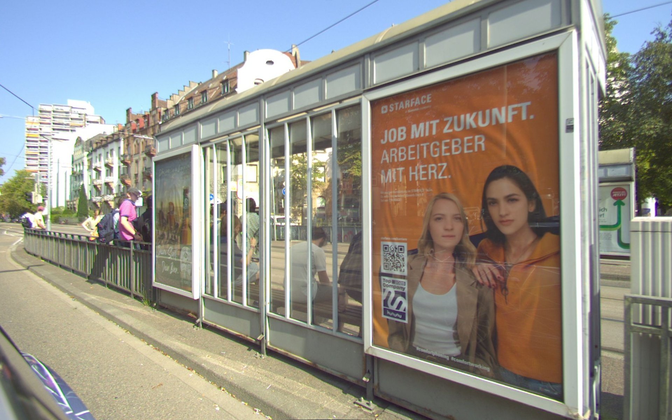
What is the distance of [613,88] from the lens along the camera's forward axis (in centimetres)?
153

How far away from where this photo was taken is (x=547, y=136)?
1.79 m

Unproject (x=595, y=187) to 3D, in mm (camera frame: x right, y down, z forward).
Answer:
(1230, -95, 1623)

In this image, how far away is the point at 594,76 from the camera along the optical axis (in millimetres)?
1624

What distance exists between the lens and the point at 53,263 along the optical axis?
992 cm

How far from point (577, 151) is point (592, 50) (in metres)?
0.46

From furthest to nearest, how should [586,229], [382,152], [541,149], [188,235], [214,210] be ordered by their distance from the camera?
[188,235], [214,210], [382,152], [541,149], [586,229]

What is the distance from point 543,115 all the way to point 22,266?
13684 mm

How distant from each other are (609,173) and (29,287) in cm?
1030

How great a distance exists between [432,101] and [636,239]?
1292 mm

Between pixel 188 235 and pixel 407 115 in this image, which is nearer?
pixel 407 115

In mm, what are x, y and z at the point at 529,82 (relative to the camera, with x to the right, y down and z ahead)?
(1049, -648, 1846)

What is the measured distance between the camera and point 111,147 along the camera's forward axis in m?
68.4

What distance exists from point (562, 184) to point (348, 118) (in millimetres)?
1570

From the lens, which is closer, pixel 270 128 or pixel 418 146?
pixel 418 146

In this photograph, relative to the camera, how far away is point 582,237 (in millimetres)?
1658

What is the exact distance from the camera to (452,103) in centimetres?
212

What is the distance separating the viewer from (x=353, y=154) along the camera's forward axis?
9.07 feet

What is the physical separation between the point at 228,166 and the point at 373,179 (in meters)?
1.95

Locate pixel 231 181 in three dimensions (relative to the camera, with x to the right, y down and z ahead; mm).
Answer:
(-1096, -295, 3864)

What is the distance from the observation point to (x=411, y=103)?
7.61 ft

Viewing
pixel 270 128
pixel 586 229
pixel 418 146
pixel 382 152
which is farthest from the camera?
pixel 270 128

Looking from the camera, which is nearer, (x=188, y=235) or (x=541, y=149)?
(x=541, y=149)
